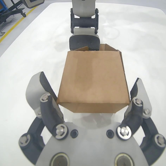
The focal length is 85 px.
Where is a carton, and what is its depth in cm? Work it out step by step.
Pixel: (93, 79)
Opposite edges: (61, 78), (125, 79)
Span in pixels = √((125 − 61)² + (79 − 78)²) = 64 px
Physical span ≈ 8.0 cm
Distance from the camera = focal length × physical span / span in pixels = 85 × 8.0 / 64 = 10.6 cm
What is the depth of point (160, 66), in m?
0.213
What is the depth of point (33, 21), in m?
0.344
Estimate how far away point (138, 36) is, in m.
0.280
